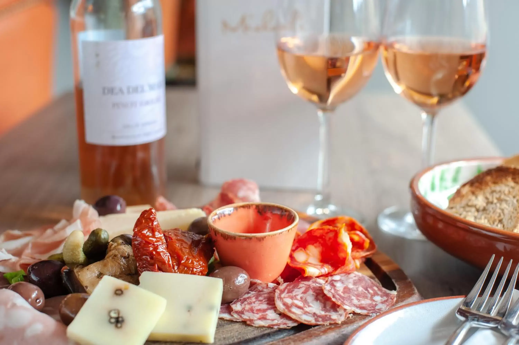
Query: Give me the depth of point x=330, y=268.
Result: 62.5 cm.
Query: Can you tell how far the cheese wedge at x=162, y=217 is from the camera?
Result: 66.5 cm.
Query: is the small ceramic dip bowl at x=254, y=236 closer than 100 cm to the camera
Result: Yes.
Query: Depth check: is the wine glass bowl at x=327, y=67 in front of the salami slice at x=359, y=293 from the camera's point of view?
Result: No.
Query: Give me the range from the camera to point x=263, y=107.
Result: 85.6 cm.
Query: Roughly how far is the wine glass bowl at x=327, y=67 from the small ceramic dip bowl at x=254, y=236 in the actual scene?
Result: 20.8 cm.
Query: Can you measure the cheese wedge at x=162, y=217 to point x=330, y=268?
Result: 13.6 cm.
